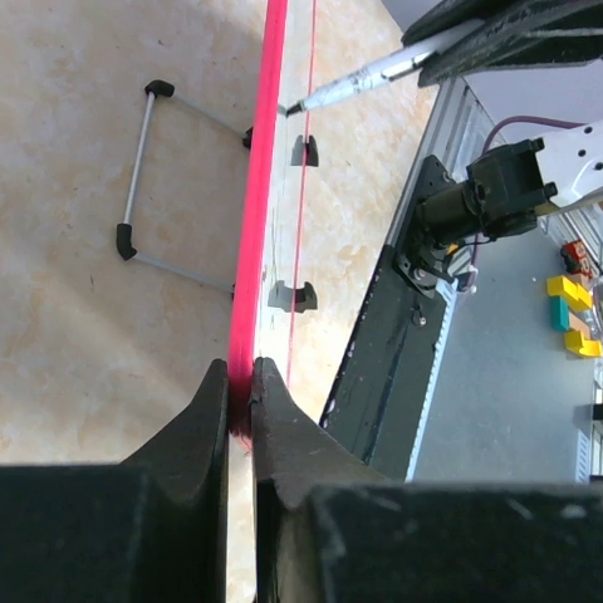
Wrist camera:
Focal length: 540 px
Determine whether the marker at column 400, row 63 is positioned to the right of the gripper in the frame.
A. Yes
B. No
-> A
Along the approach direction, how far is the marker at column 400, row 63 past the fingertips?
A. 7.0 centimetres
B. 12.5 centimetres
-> B
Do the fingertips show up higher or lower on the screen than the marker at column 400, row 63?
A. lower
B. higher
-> A
